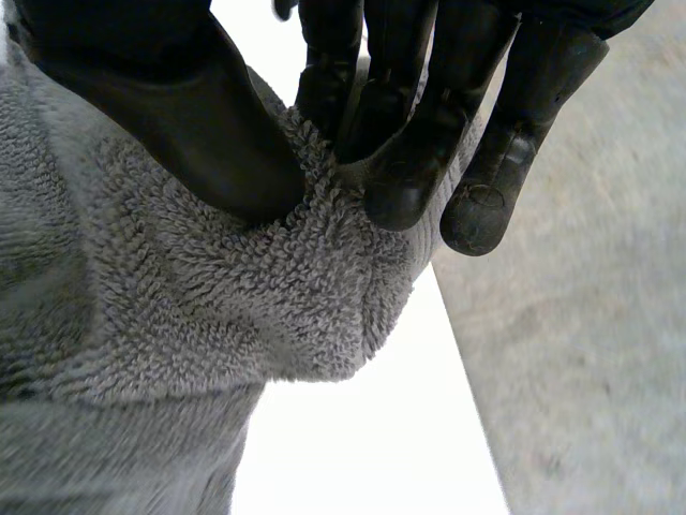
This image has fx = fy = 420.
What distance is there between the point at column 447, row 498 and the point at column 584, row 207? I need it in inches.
16.6 inches
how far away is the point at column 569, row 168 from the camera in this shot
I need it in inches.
24.0 inches
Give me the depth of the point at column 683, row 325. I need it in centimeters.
49.6 centimeters
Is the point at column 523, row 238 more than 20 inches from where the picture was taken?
Yes
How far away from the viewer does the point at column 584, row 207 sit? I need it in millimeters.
587 millimeters
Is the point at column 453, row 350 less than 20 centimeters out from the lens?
No
